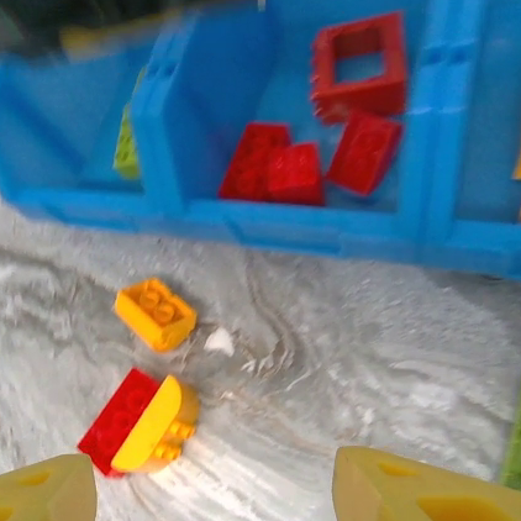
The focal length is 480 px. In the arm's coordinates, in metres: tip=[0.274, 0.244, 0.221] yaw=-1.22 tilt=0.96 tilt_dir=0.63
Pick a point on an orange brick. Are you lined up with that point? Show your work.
Orange brick: pixel (156, 314)
Going straight down, the gripper lands at: (350, 508)
Error right in the picture ≈ -0.104 m
Error up in the picture ≈ 0.120 m
Picture right, in the arm's axes = (cos(yaw), sin(yaw)) = (cos(-1.22), sin(-1.22)) = (0.344, -0.939)
Picture up, in the arm's axes = (-sin(yaw), cos(yaw)) = (0.939, 0.344)
Move = error right * picture right + error up * picture up = -0.104 * (0.344, -0.939) + 0.120 * (0.939, 0.344) = (0.077, 0.139) m
Goal = tip + move = (0.274, 0.244) + (0.077, 0.139) = (0.351, 0.383) m
Distance to move = sqrt(0.077^2 + 0.139^2) = 0.159 m
Lined up (within 0.02 m)? 0.159 >= 0.02, so no
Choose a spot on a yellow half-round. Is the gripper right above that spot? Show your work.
Yellow half-round: pixel (158, 426)
Going straight down, the gripper lands at: (350, 508)
Error right in the picture ≈ -0.100 m
Error up in the picture ≈ 0.046 m
Picture right, in the arm's axes = (cos(yaw), sin(yaw)) = (cos(-1.22), sin(-1.22)) = (0.344, -0.939)
Picture up, in the arm's axes = (-sin(yaw), cos(yaw)) = (0.939, 0.344)
Move = error right * picture right + error up * picture up = -0.100 * (0.344, -0.939) + 0.046 * (0.939, 0.344) = (0.009, 0.110) m
Goal = tip + move = (0.274, 0.244) + (0.009, 0.110) = (0.283, 0.354) m
Distance to move = sqrt(0.009^2 + 0.110^2) = 0.110 m
Lined up (within 0.02 m)? 0.110 >= 0.02, so no
